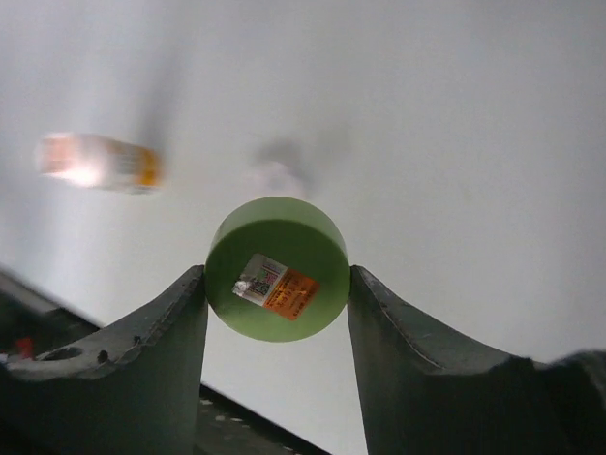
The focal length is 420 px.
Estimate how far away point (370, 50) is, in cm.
32.6
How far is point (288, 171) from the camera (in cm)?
35.5
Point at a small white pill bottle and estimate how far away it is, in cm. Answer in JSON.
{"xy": [97, 162], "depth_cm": 36.6}
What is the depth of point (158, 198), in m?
0.42
